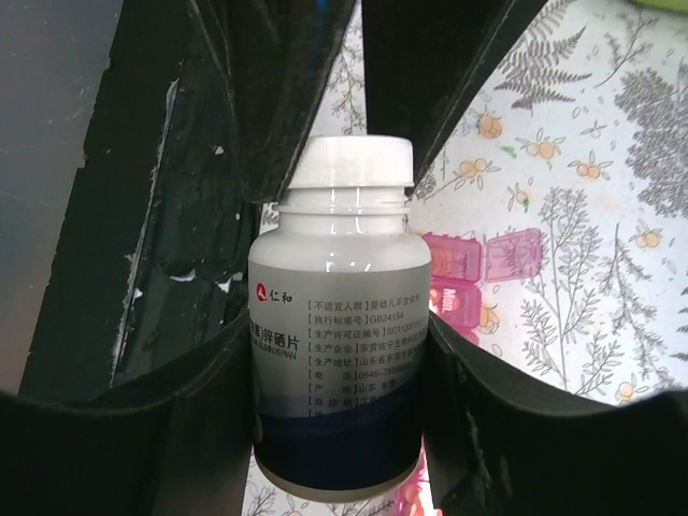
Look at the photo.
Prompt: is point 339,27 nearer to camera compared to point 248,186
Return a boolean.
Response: True

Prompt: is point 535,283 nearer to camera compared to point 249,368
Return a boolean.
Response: False

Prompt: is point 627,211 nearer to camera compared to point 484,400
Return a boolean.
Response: False

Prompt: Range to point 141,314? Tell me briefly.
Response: Point 141,314 is at a depth of 27 centimetres.

